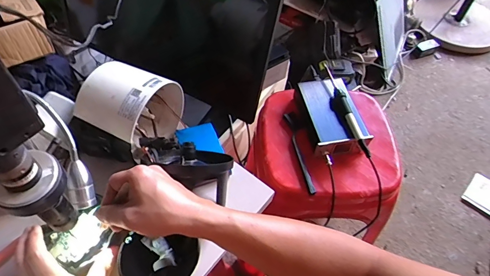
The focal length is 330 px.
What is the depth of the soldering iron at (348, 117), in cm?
62.8
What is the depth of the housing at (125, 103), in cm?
52.6
